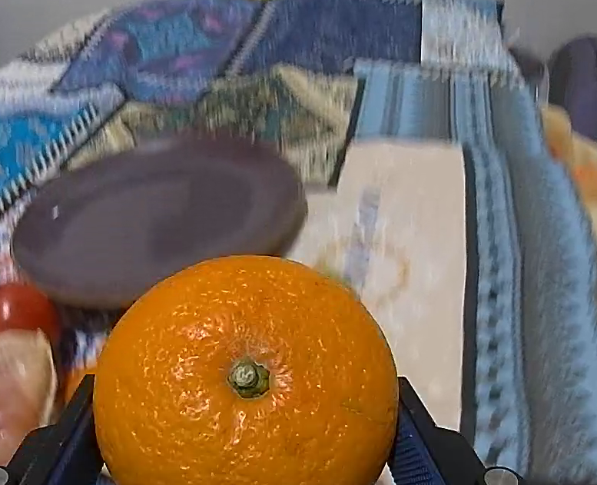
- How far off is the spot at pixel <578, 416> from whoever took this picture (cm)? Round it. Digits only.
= 19
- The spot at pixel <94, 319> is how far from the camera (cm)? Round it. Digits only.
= 25
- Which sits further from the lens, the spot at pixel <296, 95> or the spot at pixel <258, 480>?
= spot at pixel <296, 95>
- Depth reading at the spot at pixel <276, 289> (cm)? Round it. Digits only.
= 10
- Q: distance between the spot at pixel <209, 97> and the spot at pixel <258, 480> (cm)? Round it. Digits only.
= 43
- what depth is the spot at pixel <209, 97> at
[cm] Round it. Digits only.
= 46
